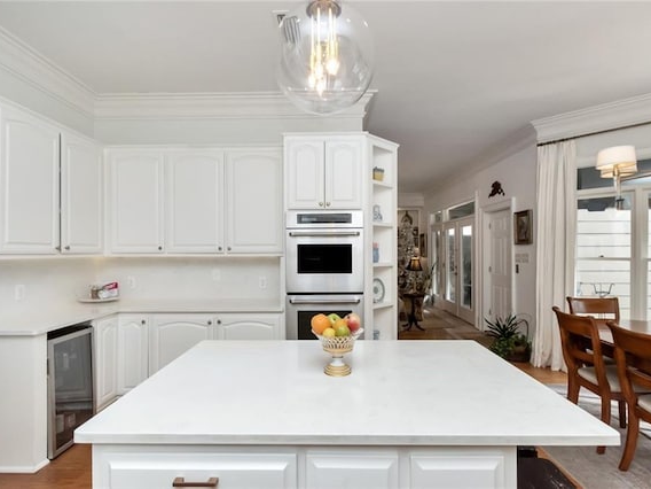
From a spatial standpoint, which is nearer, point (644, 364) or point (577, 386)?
point (644, 364)

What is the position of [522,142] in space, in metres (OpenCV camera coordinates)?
(2.51, -1.30, 4.65)

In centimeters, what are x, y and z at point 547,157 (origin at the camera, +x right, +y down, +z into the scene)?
(250, -98, 409)

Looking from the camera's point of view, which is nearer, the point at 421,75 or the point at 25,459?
the point at 25,459

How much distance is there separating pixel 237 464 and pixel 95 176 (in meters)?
3.00

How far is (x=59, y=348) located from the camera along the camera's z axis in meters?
2.37

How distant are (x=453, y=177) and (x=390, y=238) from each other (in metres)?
4.22

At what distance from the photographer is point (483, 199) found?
19.3ft

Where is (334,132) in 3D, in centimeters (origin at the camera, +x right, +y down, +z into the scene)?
(8, -101, 327)

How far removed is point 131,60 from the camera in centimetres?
279

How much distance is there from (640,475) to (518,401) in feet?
5.75

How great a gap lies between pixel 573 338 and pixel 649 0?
2171 millimetres

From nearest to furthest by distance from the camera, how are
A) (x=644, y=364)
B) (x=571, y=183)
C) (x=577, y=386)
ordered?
1. (x=644, y=364)
2. (x=577, y=386)
3. (x=571, y=183)

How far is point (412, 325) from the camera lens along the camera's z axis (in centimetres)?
646

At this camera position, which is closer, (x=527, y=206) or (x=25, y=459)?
(x=25, y=459)

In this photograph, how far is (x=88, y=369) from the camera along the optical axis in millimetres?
2694

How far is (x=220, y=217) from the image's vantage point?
10.8ft

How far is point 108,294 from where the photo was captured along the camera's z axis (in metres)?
3.32

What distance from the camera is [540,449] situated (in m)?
2.41

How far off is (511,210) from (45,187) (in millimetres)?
5090

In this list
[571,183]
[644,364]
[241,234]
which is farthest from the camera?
[571,183]

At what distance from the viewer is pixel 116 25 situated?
2.36 m

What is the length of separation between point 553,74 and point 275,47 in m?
2.30
